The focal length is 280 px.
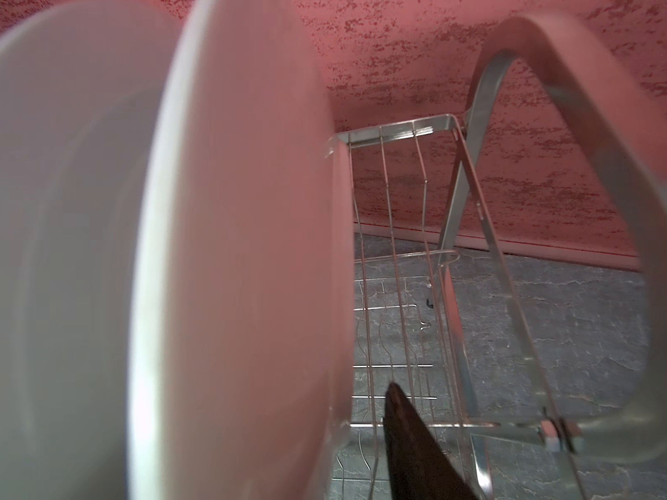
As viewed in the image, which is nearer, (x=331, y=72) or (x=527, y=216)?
(x=331, y=72)

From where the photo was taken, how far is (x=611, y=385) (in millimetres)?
380

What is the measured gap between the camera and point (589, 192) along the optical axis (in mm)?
377

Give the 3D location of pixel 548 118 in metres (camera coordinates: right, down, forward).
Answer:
(0.231, -0.132, 0.308)

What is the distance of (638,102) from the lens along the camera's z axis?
7.5 centimetres

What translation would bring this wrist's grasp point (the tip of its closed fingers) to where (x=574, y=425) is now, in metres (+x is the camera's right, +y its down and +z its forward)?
(0.092, 0.011, 0.012)

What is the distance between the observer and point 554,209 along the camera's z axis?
0.416 meters

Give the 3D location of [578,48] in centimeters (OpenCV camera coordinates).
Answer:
(7.6, -5.8, 8.8)

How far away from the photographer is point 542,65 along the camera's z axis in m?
0.099

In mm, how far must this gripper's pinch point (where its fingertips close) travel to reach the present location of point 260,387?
45

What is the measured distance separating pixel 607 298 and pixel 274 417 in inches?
21.65

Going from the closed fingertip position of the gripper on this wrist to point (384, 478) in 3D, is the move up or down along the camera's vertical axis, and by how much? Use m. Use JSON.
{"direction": "down", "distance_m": 0.232}

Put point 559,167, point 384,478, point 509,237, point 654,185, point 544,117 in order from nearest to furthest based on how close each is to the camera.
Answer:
point 654,185 → point 544,117 → point 559,167 → point 384,478 → point 509,237

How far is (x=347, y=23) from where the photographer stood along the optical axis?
273 millimetres

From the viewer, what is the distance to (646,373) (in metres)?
0.080

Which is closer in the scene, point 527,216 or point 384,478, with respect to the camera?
point 384,478

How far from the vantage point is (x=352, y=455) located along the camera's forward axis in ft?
1.300

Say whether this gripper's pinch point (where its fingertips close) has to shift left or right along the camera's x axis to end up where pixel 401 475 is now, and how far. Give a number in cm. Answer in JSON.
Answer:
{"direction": "right", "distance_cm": 2.1}

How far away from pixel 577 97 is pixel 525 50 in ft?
0.119

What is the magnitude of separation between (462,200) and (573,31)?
152 mm

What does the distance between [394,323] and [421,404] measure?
0.373 ft

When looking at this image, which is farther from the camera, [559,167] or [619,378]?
[619,378]

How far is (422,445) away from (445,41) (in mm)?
314

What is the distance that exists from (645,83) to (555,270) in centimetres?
26.7

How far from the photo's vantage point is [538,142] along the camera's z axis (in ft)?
1.094

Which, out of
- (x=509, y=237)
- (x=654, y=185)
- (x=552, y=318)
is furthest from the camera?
(x=509, y=237)

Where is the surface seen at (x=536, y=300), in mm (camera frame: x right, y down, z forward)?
(310, 72, 442)
